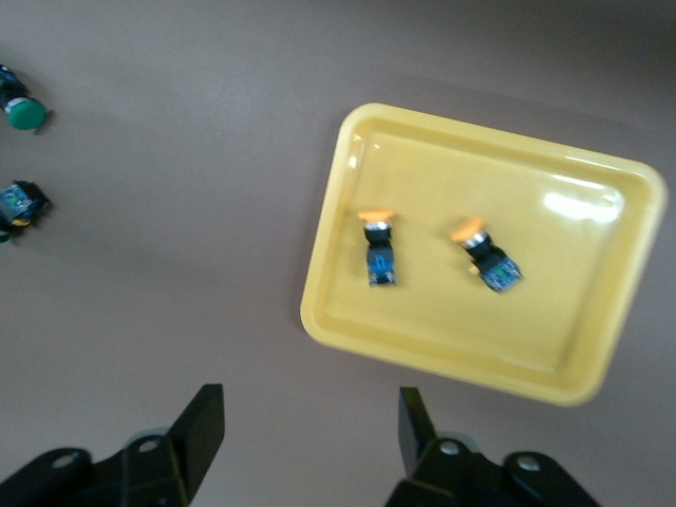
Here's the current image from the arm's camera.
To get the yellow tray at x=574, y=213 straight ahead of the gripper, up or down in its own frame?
up
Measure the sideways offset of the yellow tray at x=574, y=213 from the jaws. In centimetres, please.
right 26.7
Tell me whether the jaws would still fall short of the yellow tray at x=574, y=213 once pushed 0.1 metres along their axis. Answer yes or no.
Yes.
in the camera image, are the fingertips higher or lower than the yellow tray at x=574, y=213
Lower.
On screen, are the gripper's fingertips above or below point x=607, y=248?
Below.
